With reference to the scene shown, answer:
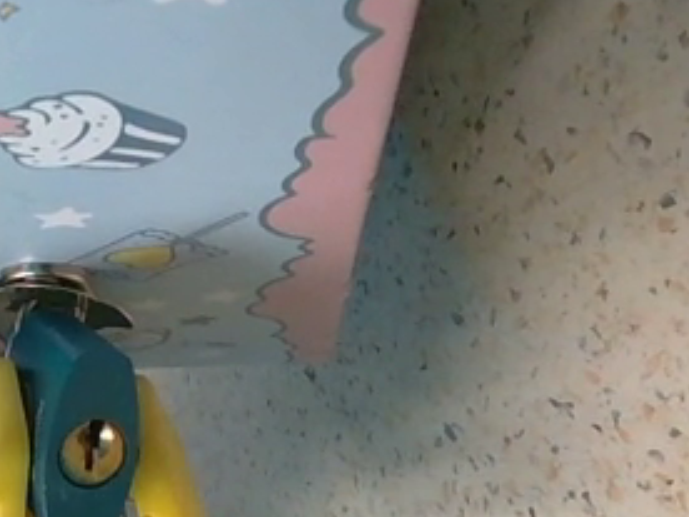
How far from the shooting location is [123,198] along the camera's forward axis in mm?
103

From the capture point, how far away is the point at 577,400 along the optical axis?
0.592ft

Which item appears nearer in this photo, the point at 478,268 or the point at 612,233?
the point at 612,233

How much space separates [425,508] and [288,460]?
0.273 feet

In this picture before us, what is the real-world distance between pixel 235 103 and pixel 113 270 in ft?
0.16

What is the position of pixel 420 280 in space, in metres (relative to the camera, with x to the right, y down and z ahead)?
(0.016, 0.005, 0.223)

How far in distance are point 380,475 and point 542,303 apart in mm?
86

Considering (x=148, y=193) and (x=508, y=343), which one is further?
(x=508, y=343)

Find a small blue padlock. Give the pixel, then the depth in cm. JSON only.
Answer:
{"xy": [76, 435], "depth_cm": 11.1}

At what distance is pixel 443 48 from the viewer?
8.01 inches

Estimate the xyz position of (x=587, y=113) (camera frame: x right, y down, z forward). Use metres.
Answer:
(0.039, -0.023, 0.169)

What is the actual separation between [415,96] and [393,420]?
0.08 meters

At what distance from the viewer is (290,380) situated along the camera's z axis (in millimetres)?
298

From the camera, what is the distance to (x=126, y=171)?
0.10 metres

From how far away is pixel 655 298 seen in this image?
16.1 cm

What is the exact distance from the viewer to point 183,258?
122 millimetres

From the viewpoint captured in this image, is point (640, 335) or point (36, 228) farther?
point (640, 335)

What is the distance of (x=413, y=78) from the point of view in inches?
8.49
